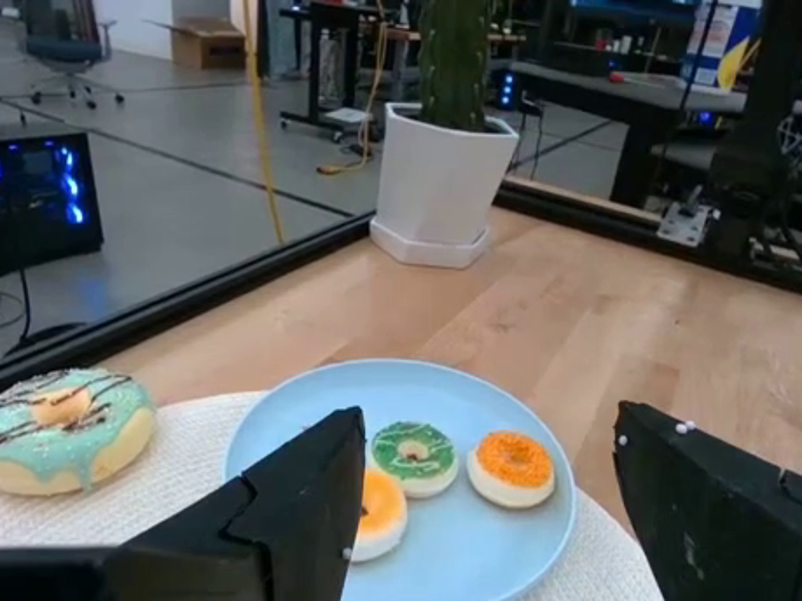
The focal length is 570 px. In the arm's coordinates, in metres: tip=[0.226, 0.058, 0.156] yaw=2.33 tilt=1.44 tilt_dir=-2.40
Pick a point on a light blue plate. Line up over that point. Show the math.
Light blue plate: pixel (476, 552)
Spot straight below the gripper: below the image
Offset right in the image ≈ 0.037 m
Offset up in the image ≈ 0.110 m
Image right, in the arm's axes = (cos(yaw), sin(yaw)) = (cos(2.33), sin(2.33)) = (-0.688, 0.725)
Image up, in the arm's axes = (-sin(yaw), cos(yaw)) = (-0.725, -0.688)
Move = offset right × image right + offset up × image up = 0.037 × (-0.688, 0.725) + 0.110 × (-0.725, -0.688) = (-0.105, -0.049) m
Goal = tip + move = (0.226, 0.058) + (-0.105, -0.049) = (0.121, 0.009) m
Length of the move = √((-0.105)² + (-0.049)²) = 0.116 m
Lined up already (within 0.02 m)? 0.116 ≥ 0.02, so no
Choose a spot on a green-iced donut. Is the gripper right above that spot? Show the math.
Green-iced donut: pixel (411, 446)
Spot straight below the gripper: below the image
Offset right in the image ≈ -0.001 m
Offset up in the image ≈ 0.163 m
Image right, in the arm's axes = (cos(yaw), sin(yaw)) = (cos(2.33), sin(2.33)) = (-0.688, 0.725)
Image up, in the arm's axes = (-sin(yaw), cos(yaw)) = (-0.725, -0.688)
Move = offset right × image right + offset up × image up = -0.001 × (-0.688, 0.725) + 0.163 × (-0.725, -0.688) = (-0.117, -0.113) m
Goal = tip + move = (0.226, 0.058) + (-0.117, -0.113) = (0.109, -0.055) m
Length of the move = √((-0.117)² + (-0.113)²) = 0.163 m
Lined up (within 0.02 m)? 0.163 ≥ 0.02, so no
